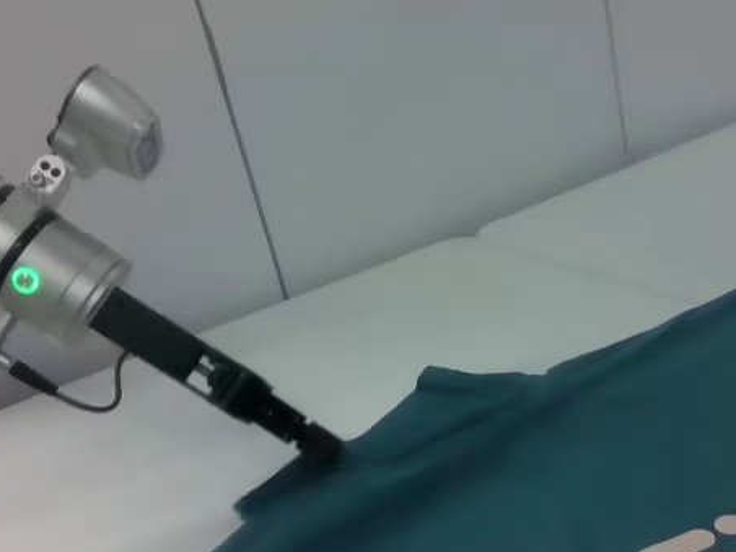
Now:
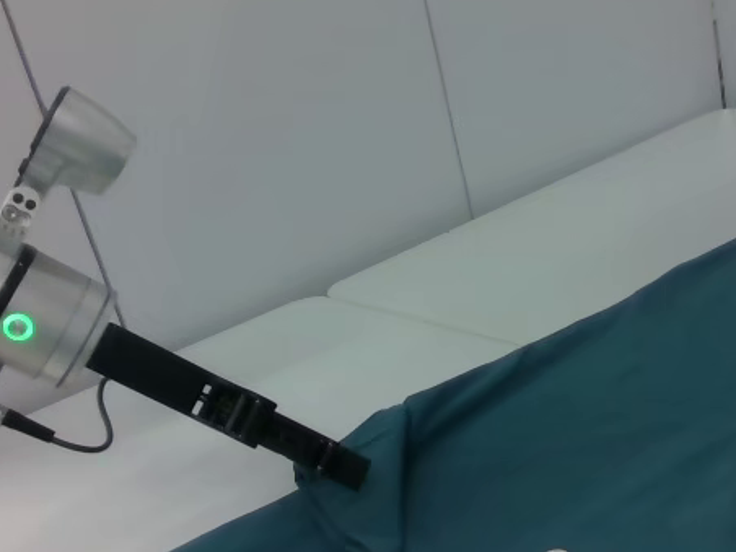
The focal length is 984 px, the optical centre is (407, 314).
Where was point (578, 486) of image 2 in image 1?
out of view
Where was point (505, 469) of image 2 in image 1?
[671, 427]
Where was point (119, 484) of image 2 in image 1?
hidden
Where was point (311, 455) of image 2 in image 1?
moved
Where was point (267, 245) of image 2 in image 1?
[418, 184]
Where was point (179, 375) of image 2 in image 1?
moved
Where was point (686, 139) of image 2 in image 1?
out of view
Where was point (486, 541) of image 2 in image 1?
[652, 499]
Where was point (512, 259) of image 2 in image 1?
[673, 209]
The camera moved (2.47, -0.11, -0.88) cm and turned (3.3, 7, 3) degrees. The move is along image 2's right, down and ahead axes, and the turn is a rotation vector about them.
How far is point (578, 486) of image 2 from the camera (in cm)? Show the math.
In image 1: out of view, so can't triangulate
Depth by eye ≈ 50.7 cm
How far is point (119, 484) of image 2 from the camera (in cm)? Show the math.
In image 1: hidden, so can't triangulate
Depth by eye ≈ 66.1 cm
